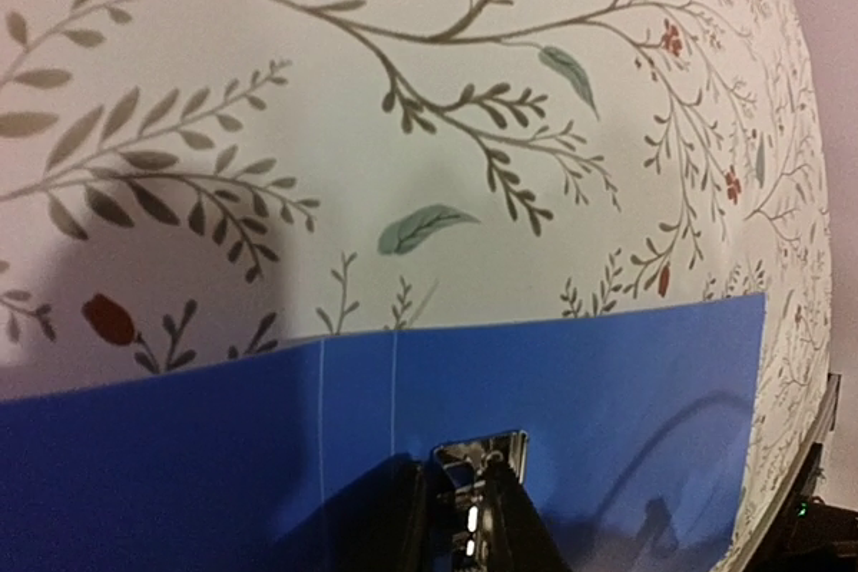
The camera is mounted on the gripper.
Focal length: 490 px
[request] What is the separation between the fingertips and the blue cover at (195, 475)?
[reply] 0.052 metres
